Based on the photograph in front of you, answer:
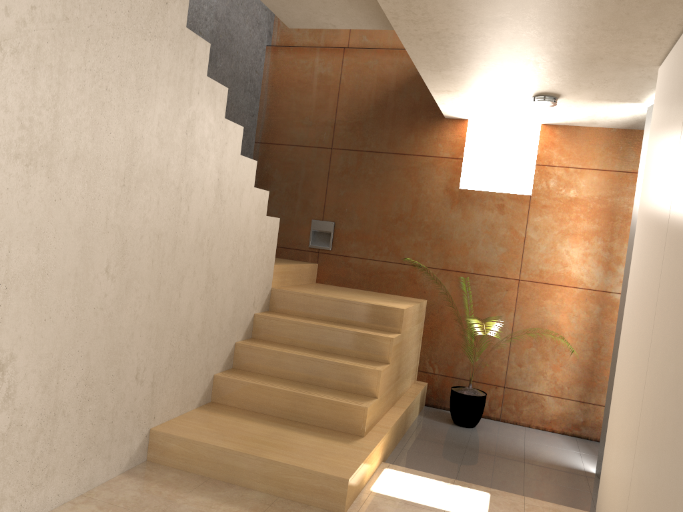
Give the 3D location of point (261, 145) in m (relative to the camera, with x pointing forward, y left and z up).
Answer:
(5.69, 0.77, 1.07)

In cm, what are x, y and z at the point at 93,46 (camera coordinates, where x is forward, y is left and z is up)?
(249, 104, 88)

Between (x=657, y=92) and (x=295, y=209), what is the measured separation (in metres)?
3.24

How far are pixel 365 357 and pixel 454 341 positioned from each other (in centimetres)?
133

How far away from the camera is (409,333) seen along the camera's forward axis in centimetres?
458

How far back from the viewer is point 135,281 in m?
2.96

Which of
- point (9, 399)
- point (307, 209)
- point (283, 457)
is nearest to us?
point (9, 399)

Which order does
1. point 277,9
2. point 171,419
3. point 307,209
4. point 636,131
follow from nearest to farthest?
point 171,419 < point 277,9 < point 636,131 < point 307,209

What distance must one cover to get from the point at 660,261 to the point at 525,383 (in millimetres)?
2629

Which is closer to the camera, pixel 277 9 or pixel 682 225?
pixel 682 225

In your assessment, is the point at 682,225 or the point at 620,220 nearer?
the point at 682,225

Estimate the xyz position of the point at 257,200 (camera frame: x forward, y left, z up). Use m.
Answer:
(4.14, 0.59, 0.39)

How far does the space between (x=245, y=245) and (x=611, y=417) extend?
2.47m

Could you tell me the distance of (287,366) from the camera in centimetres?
398

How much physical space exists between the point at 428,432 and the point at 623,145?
2747 mm

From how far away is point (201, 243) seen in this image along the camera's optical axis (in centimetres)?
351

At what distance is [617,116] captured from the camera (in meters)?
4.38

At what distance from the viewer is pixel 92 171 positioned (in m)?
2.57

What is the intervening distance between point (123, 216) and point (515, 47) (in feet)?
7.35

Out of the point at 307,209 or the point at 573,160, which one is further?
the point at 307,209

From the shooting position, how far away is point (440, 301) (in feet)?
17.0

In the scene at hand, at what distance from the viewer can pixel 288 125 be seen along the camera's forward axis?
561 cm

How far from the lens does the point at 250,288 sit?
13.8 ft
